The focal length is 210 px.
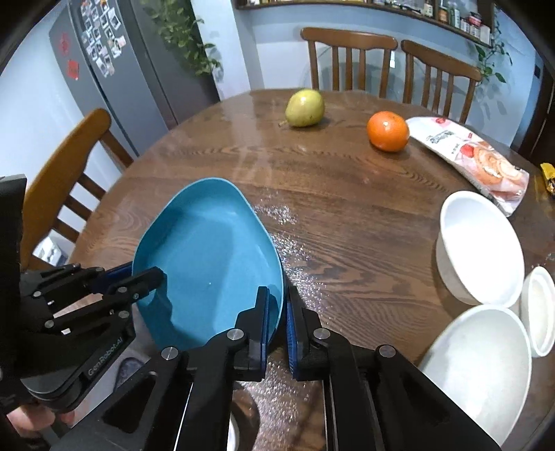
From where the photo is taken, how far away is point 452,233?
0.539ft

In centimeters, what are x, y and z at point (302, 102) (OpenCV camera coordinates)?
(3.8, -19.5, 26.3)

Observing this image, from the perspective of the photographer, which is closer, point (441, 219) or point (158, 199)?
point (441, 219)

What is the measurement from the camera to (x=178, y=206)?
0.523ft

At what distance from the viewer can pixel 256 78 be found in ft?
3.349

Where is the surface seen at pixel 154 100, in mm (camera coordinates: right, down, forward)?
(-571, -646, 733)

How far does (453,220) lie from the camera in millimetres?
158

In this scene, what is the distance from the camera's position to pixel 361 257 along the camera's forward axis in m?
0.181

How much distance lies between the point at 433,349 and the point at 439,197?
19.8 centimetres

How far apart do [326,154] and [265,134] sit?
108 millimetres

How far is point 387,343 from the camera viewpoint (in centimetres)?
13.8

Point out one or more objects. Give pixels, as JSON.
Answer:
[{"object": "bowls", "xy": [478, 253]}]

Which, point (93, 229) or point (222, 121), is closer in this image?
point (93, 229)

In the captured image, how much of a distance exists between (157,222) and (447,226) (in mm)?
266

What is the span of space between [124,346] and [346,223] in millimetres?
205

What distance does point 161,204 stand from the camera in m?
0.255

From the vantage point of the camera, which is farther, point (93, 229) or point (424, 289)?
point (93, 229)

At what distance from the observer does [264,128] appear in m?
0.314
